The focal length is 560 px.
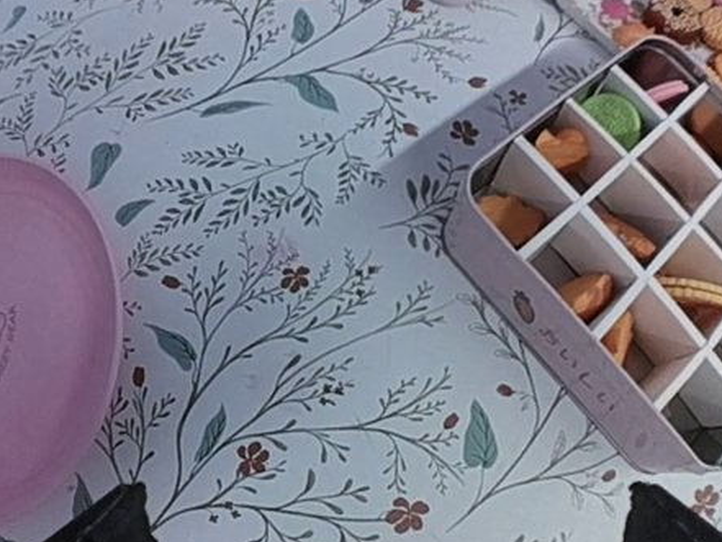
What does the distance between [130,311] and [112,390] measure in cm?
4.5

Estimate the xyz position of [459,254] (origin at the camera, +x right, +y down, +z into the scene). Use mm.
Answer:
(49, -8, 273)

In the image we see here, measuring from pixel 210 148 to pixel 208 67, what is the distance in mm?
59

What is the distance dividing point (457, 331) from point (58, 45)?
1.042 feet

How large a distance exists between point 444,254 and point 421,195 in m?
0.035

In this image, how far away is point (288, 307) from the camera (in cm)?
27.2

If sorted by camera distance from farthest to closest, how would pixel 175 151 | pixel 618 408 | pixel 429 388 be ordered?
pixel 175 151
pixel 429 388
pixel 618 408

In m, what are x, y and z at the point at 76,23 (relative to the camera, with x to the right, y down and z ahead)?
(-0.200, -0.168, 0.328)

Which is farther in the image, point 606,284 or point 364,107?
point 364,107

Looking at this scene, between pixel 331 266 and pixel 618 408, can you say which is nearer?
pixel 618 408

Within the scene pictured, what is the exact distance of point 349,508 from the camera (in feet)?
0.797

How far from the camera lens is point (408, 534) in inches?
9.42

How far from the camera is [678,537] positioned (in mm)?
72

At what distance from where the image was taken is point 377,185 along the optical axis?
0.970 feet

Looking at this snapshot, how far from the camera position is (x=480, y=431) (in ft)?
0.840

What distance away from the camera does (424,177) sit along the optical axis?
0.298 m

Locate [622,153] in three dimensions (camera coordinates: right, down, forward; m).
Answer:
(0.129, -0.057, 0.250)

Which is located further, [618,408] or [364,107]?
[364,107]

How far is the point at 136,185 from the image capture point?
0.290 metres

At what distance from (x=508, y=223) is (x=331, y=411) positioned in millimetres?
124

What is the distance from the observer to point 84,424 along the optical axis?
0.773 ft

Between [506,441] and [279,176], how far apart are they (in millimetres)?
180

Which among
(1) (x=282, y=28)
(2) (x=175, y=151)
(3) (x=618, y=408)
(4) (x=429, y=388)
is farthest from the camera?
(1) (x=282, y=28)
